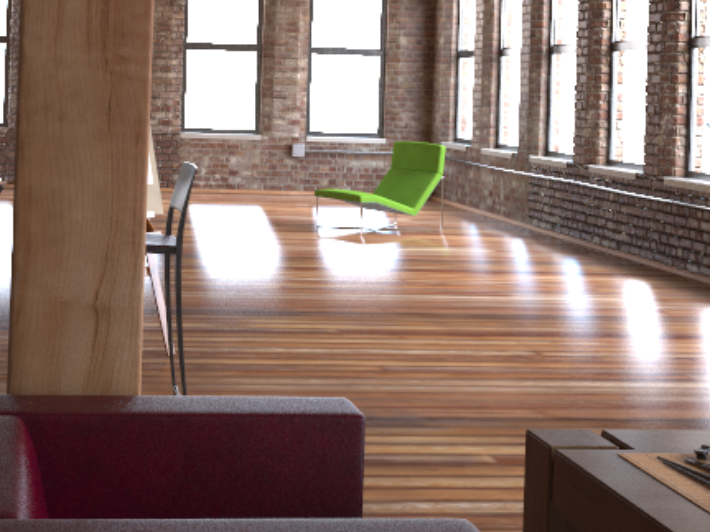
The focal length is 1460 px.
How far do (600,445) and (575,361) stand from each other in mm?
4126

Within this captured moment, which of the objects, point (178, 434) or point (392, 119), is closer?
point (178, 434)

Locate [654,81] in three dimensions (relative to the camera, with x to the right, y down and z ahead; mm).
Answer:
(2282, -1418, 11359)

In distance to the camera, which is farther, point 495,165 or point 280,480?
point 495,165

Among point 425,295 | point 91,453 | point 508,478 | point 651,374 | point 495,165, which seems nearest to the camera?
point 91,453

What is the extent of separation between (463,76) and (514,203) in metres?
2.64

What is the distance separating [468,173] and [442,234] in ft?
9.62

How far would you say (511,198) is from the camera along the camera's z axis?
14624 mm

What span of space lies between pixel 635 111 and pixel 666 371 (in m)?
5.36

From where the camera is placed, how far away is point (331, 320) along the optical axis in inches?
320

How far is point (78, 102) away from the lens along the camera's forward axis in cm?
313

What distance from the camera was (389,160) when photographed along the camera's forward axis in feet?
57.0

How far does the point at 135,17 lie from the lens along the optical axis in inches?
124

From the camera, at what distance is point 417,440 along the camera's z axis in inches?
217

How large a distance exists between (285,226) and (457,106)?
429cm

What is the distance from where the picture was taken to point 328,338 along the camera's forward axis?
24.8ft

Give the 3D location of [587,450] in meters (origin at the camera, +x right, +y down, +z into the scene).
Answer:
(0.47, 0.37, 3.13)

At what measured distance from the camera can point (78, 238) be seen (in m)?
3.17

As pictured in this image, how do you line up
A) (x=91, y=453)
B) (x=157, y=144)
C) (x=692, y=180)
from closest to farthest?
(x=91, y=453) → (x=692, y=180) → (x=157, y=144)

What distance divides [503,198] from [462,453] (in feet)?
31.7

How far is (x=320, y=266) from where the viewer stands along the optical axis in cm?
1051

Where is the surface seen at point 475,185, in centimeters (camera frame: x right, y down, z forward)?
(127, -87, 1575)
